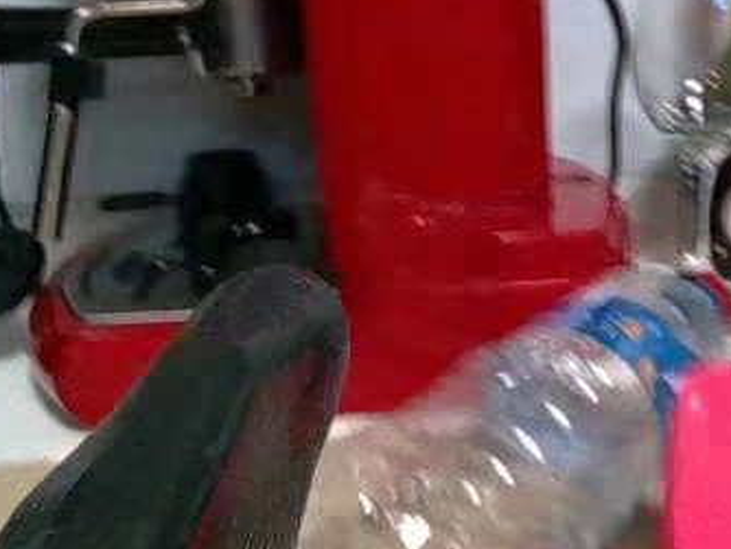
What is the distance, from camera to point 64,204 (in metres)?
0.391

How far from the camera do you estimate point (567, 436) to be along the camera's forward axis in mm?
243

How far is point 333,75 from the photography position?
1.142 ft

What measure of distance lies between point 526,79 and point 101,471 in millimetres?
342

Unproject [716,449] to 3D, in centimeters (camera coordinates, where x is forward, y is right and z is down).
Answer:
(18.9, 7.8, 3.9)

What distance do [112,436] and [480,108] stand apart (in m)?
0.300

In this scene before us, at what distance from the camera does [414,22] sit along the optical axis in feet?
1.113

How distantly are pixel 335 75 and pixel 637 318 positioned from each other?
0.494 ft

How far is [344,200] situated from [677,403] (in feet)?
0.597

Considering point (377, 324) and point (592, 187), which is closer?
point (377, 324)

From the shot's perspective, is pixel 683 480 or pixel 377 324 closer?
pixel 683 480

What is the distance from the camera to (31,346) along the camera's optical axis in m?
0.419

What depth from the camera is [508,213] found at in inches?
14.96

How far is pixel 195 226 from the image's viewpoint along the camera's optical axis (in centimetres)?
48.9

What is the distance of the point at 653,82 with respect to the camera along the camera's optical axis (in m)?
0.449

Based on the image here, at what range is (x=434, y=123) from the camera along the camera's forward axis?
0.351 m

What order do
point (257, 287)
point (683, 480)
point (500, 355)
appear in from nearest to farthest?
point (257, 287)
point (683, 480)
point (500, 355)

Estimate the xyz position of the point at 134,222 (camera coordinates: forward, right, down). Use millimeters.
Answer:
(514, -126, -30)

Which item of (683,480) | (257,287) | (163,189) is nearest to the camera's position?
(257,287)

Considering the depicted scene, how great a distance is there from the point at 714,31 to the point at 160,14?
0.277 meters

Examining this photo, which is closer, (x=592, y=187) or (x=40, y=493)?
(x=40, y=493)

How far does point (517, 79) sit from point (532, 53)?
1.9 cm

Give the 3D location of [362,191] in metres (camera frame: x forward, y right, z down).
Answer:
(0.359, -0.001, -0.034)
